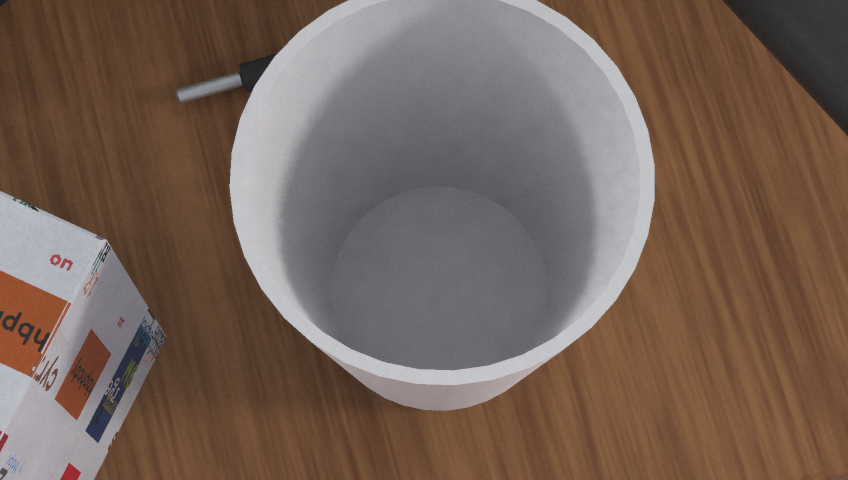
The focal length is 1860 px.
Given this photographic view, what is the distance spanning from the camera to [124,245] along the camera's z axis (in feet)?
1.58

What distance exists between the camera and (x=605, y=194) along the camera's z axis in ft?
1.34

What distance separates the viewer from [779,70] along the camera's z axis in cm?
49.3

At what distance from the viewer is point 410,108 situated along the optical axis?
43.8 cm

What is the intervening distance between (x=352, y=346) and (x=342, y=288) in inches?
0.60

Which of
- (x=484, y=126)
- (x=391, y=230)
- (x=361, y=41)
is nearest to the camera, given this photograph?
(x=361, y=41)

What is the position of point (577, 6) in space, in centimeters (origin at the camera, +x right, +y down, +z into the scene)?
(4.1, -6.3, 49.8)

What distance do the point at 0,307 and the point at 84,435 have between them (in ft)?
0.21

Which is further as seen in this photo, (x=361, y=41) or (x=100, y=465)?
(x=100, y=465)

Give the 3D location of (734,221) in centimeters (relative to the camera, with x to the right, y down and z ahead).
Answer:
(8.0, -0.5, 48.2)

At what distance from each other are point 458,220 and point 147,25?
0.327ft

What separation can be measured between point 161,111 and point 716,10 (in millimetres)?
150

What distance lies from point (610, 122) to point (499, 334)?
92mm

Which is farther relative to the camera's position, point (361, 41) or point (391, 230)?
point (391, 230)

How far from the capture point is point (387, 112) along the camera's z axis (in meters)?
0.44

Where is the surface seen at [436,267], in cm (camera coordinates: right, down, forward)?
(0.3, 0.7, 47.5)

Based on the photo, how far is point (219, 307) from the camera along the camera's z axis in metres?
0.48

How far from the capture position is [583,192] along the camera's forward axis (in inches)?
16.78

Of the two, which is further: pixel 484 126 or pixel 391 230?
pixel 391 230

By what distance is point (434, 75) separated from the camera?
42.5cm

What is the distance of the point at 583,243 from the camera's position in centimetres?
43.2

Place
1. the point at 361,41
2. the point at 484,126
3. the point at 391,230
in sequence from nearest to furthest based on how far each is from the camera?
the point at 361,41 < the point at 484,126 < the point at 391,230

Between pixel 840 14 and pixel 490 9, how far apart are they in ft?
0.28
